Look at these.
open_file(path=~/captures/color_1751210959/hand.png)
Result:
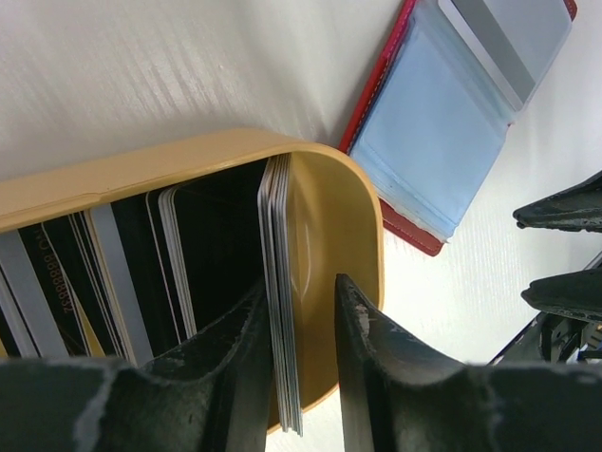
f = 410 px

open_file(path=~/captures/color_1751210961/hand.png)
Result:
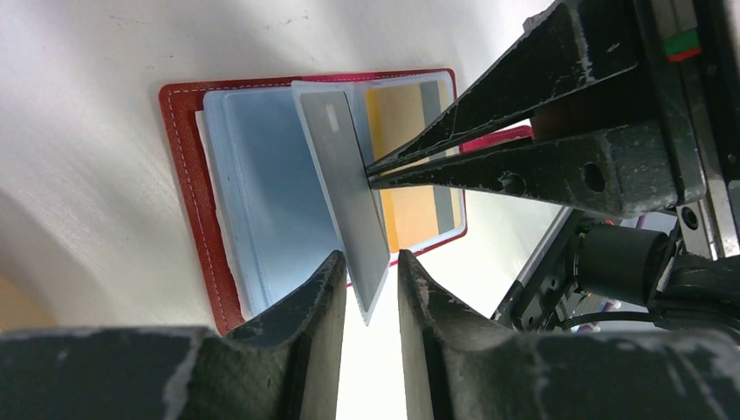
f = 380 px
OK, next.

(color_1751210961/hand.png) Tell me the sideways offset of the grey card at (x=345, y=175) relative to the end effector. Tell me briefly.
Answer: About 10 mm left.
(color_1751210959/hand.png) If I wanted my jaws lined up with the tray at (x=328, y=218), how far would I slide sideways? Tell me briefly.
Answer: Estimate: 9 mm right.
